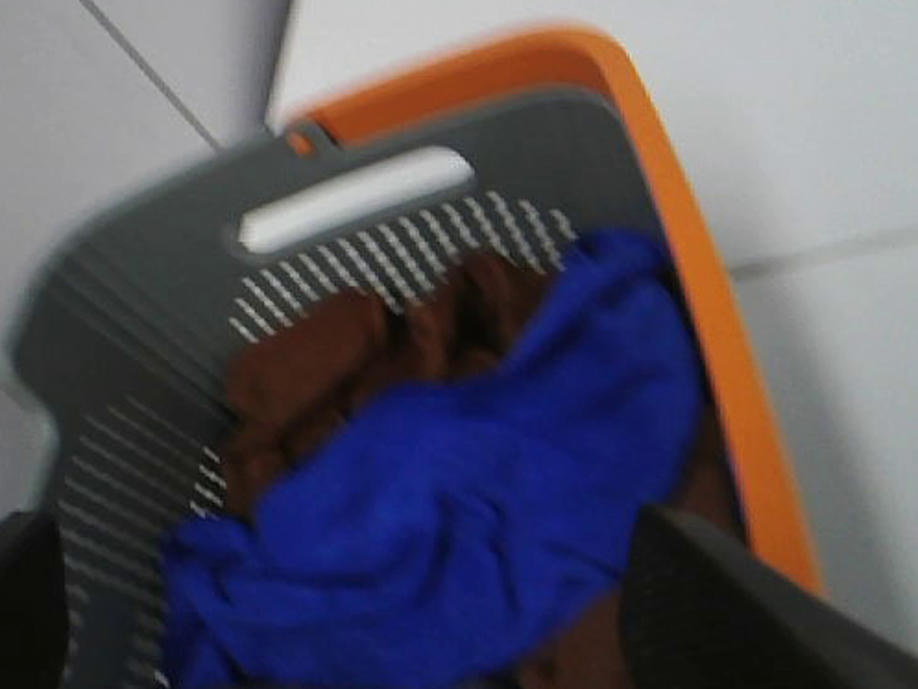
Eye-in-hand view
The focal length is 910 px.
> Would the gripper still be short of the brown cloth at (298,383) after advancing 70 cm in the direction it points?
nope
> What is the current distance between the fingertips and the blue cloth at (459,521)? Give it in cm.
approx. 26.9 cm
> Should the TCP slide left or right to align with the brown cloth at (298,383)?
left
